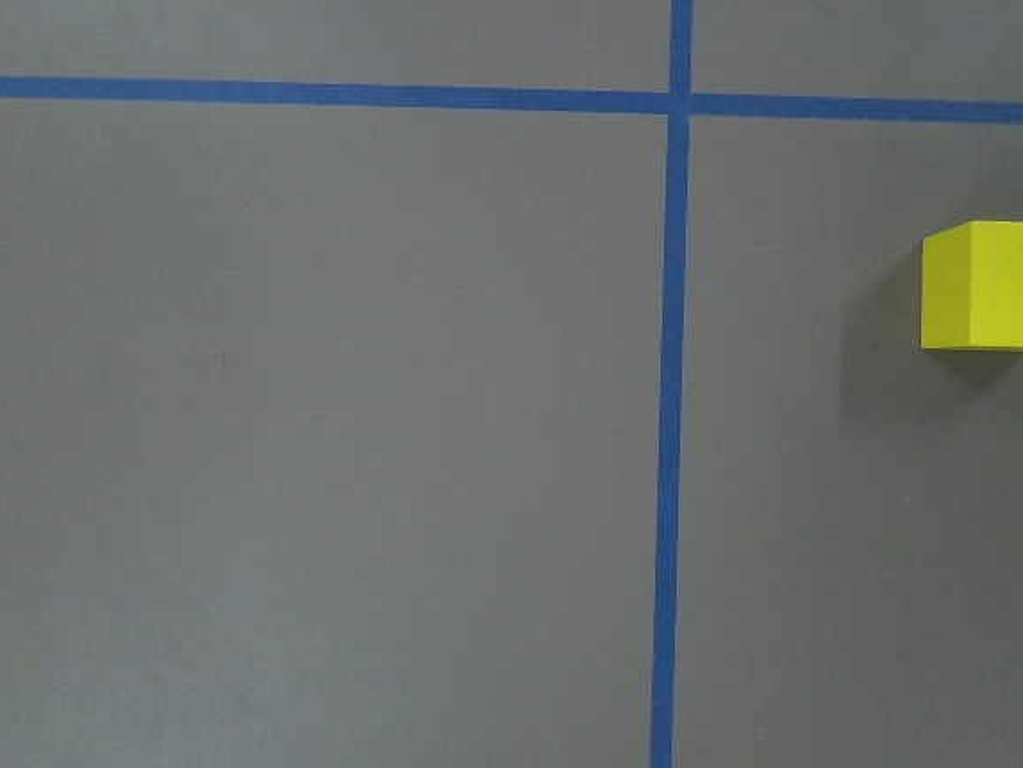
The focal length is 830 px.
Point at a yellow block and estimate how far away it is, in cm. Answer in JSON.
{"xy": [1007, 284], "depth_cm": 33.0}
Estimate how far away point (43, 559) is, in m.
0.376
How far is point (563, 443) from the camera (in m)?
0.379
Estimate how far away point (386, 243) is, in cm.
38.1
